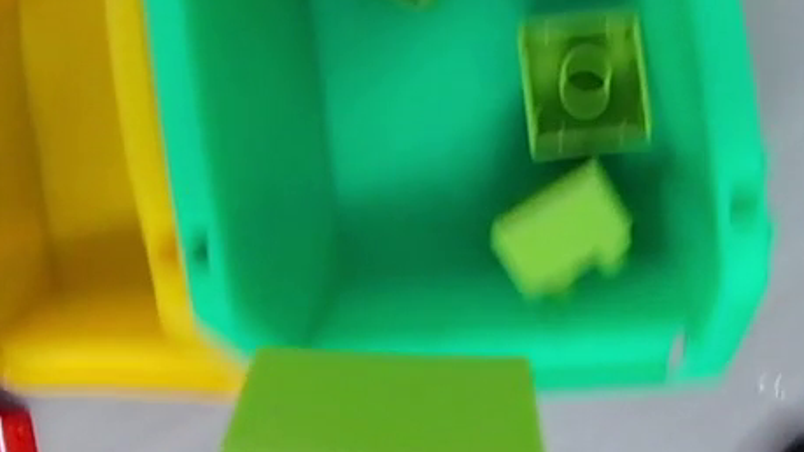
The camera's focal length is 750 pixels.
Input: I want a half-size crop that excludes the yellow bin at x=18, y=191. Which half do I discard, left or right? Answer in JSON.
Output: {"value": "left"}
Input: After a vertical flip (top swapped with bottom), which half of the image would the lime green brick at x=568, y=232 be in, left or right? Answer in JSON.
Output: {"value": "right"}
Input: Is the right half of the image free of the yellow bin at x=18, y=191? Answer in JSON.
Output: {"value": "yes"}
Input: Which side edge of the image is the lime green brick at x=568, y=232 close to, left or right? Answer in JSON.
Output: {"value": "right"}
